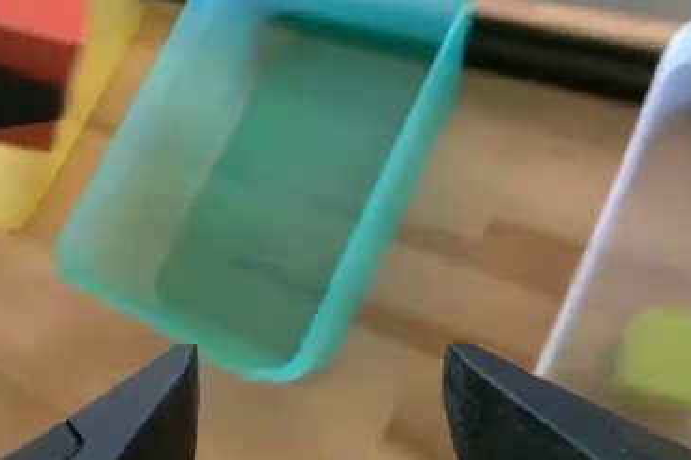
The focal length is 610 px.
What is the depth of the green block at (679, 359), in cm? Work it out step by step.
Real size ≈ 3.4 cm
Edge pixels: (668, 406), (690, 314)
Size in the image = √((690 - 668)² + (406 - 314)²) = 95 px
Depth = focal length · real size / size in the image = 610 · 3.4 / 95 = 21.8 cm
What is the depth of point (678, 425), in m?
0.234
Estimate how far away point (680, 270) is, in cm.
24.8
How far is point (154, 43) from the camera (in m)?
0.381
